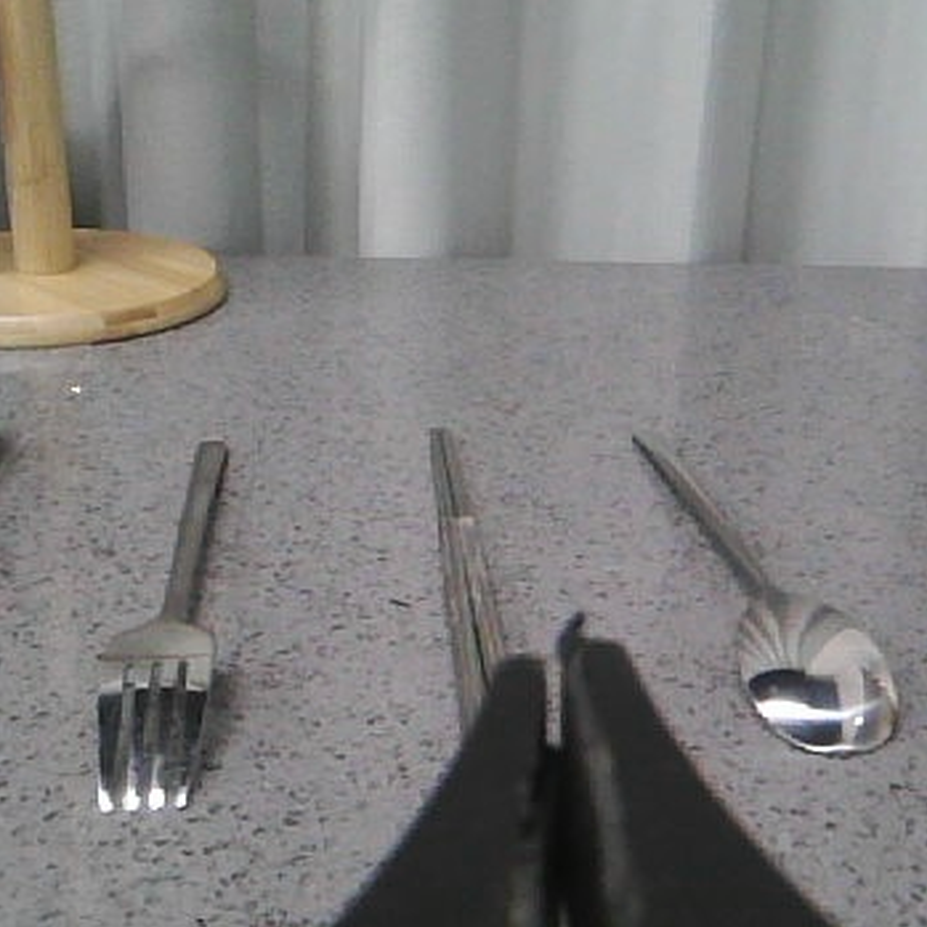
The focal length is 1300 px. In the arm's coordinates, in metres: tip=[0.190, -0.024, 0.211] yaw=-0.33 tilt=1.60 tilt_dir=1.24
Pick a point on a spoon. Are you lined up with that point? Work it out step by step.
Spoon: at (800, 662)
Where the gripper would land if it went straight down: below the image
Error right in the image ≈ 0.057 m
Error up in the image ≈ 0.173 m
Image right, in the arm's axes = (cos(yaw), sin(yaw)) = (cos(-0.33), sin(-0.33)) = (0.946, -0.324)
Image up, in the arm's axes = (-sin(yaw), cos(yaw)) = (0.324, 0.946)
Move = error right × image right + error up × image up = 0.057 × (0.946, -0.324) + 0.173 × (0.324, 0.946) = (0.110, 0.145) m
Goal = tip + move = (0.190, -0.024) + (0.110, 0.145) = (0.300, 0.121) m
Distance to move = √(0.110² + 0.145²) = 0.182 m
Lined up (within 0.02 m)? 0.182 ≥ 0.02, so no
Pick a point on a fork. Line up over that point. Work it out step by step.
Fork: at (171, 633)
Where the gripper would land if it went straight down: below the image
Error right in the image ≈ -0.090 m
Error up in the image ≈ 0.169 m
Image right, in the arm's axes = (cos(yaw), sin(yaw)) = (cos(-0.33), sin(-0.33)) = (0.946, -0.324)
Image up, in the arm's axes = (-sin(yaw), cos(yaw)) = (0.324, 0.946)
Move = error right × image right + error up × image up = -0.090 × (0.946, -0.324) + 0.169 × (0.324, 0.946) = (-0.030, 0.189) m
Goal = tip + move = (0.190, -0.024) + (-0.030, 0.189) = (0.160, 0.165) m
Distance to move = √((-0.030)² + 0.189²) = 0.191 m
Lined up before moving (within 0.02 m)? 0.191 ≥ 0.02, so no
